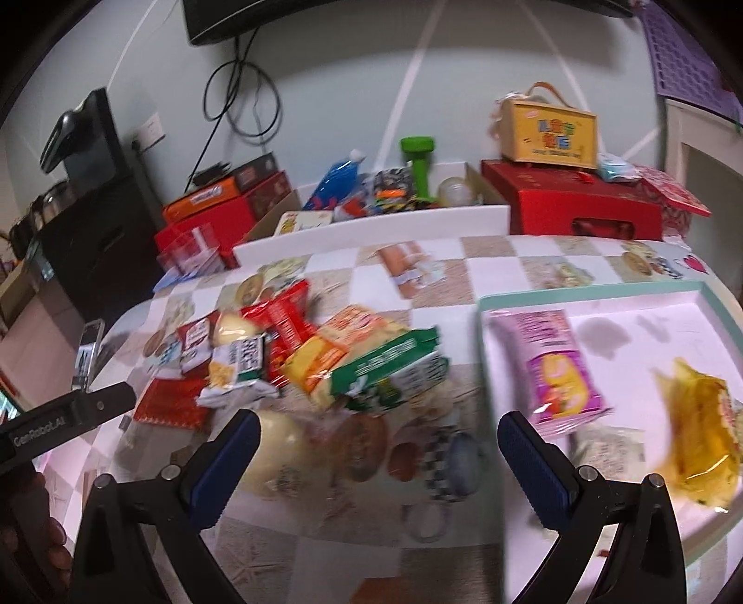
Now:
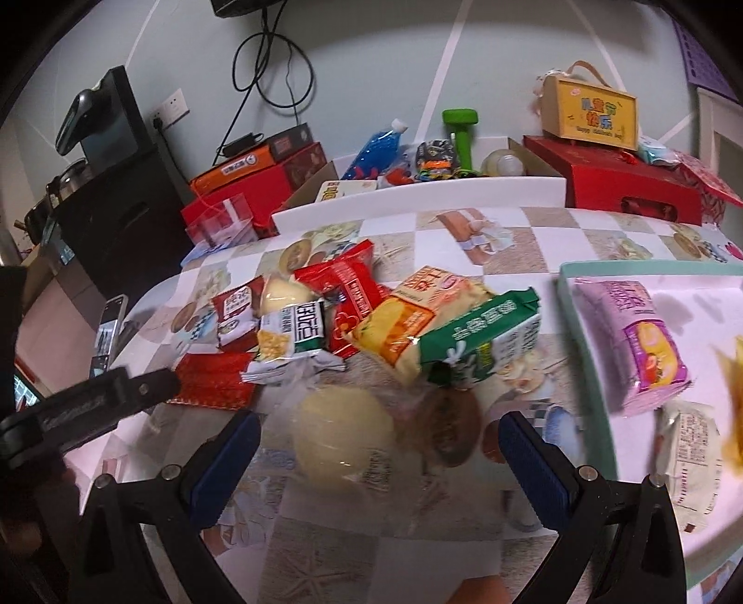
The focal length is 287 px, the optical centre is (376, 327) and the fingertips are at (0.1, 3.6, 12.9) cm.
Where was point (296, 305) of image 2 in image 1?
[244, 338]
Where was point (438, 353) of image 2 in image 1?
[343, 386]
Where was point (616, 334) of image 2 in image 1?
[522, 366]
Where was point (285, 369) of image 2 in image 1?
[230, 395]
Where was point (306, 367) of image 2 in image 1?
[248, 394]
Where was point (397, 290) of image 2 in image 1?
[321, 328]
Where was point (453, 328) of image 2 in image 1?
[358, 364]
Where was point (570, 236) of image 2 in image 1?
[504, 265]
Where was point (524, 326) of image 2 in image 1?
[422, 363]
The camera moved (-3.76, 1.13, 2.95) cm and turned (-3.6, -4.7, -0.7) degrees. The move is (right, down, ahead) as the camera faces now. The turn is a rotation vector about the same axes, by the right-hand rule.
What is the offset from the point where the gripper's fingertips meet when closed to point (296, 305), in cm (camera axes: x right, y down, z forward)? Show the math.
Same point in image 1: (244, 338)
Lens distortion: too large to triangulate
Depth ≈ 22.2 cm
Right of the camera = (x − centre x) × depth ÷ focal length = (296 − 376) × 22.2 ÷ 287 = -6.2 cm
Down from the camera = (y − centre y) × depth ÷ focal length = (305 − 327) × 22.2 ÷ 287 = -1.7 cm
From the fingertips = (right, down, depth) − fingertips = (-6.2, -1.7, 22.2) − (0.1, 3.6, 12.9) = (-6.3, -5.3, 9.3) cm
Between the fingers? no
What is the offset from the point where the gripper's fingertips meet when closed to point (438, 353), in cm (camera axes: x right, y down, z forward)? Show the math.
Same point in image 1: (343, 386)
Lens distortion: small
With the camera's turn undone = (343, 386) rotated by (3.6, 4.7, 0.7) degrees = (366, 367)
Parallax in x = 366 − 438 = -72 px
Pixels from centre = 366 − 376 = -10 px
Depth = (focal length × move right − pixels from centre × move ahead) ÷ parallax = (287 × (-3.76) − (-10) × 2.95) ÷ (-72) = (-1079.12 − (-29.5)) ÷ (-72) = -1049.62 ÷ (-72) = 14.6 cm
Right of the camera = (x − centre x) × depth ÷ focal length = (438 − 376) × 14.6 ÷ 287 = 3.2 cm
Down from the camera = (y − centre y) × depth ÷ focal length = (353 − 327) × 14.6 ÷ 287 = 1.3 cm
From the fingertips = (right, down, depth) − fingertips = (3.2, 1.3, 14.6) − (0.1, 3.6, 12.9) = (3.1, -2.3, 1.7) cm
Between the fingers? no
